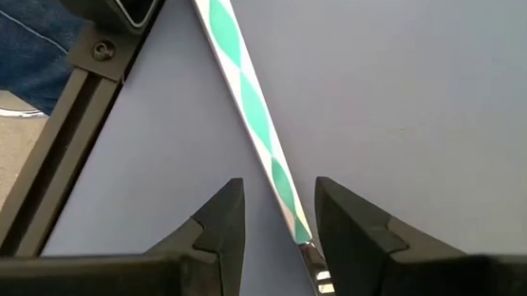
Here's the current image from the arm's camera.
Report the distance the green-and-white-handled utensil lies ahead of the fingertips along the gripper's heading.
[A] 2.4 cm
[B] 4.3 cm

[A]

